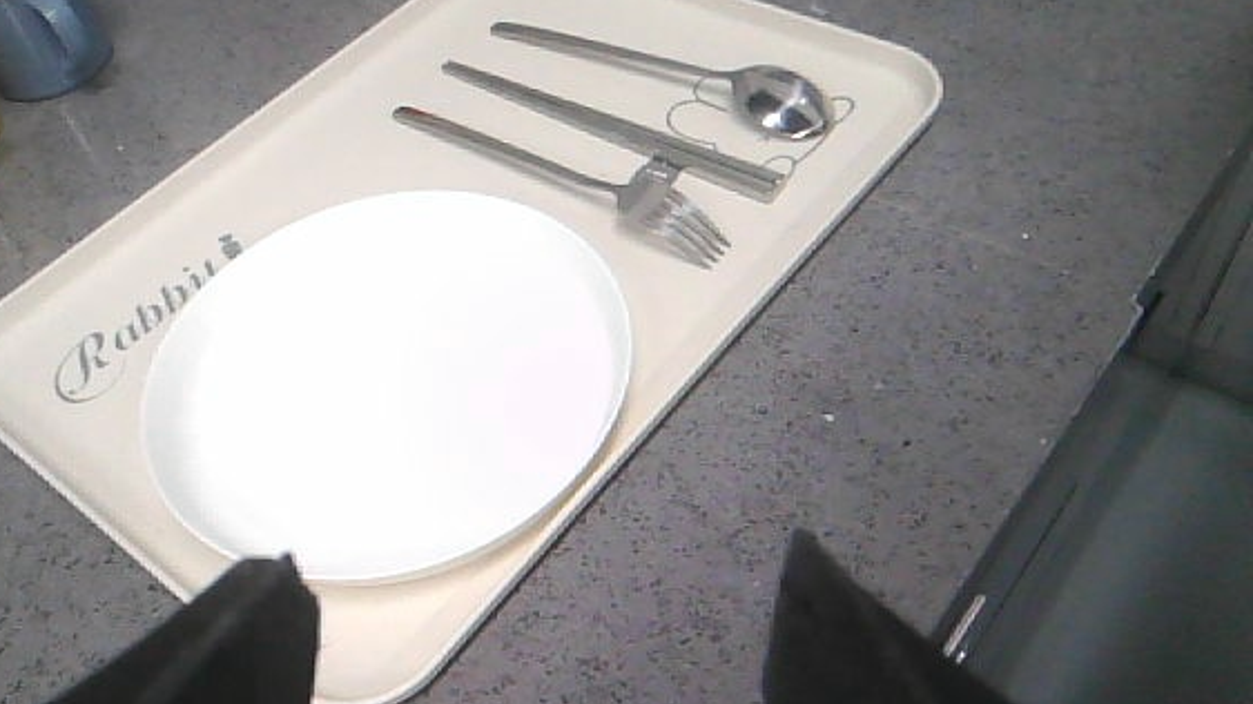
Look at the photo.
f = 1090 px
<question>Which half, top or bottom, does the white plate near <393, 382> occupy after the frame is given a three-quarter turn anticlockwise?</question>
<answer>top</answer>
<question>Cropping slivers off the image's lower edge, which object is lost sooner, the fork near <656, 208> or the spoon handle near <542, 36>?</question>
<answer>the fork</answer>
